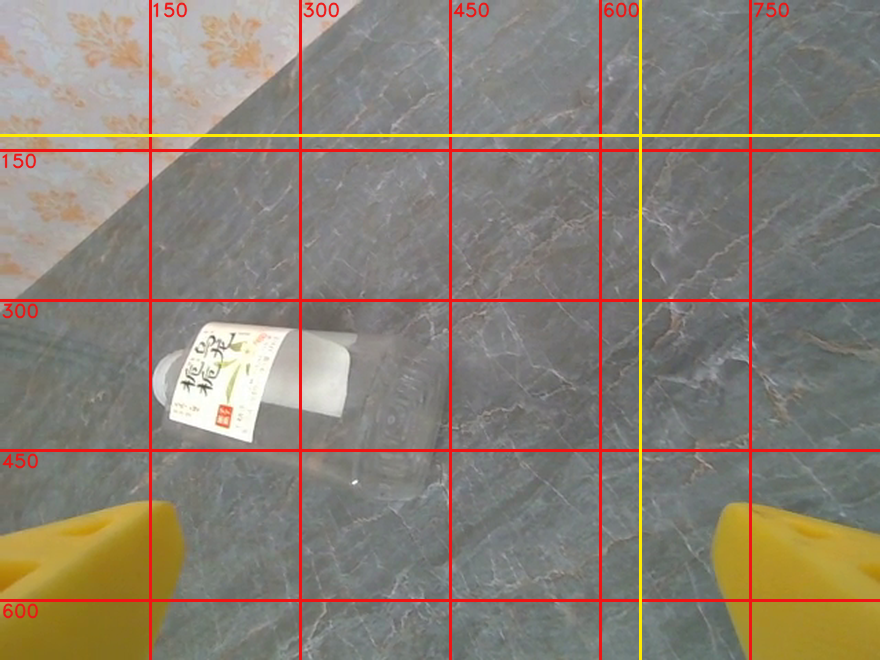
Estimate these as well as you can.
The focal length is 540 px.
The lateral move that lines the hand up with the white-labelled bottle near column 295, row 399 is 7 cm to the left.
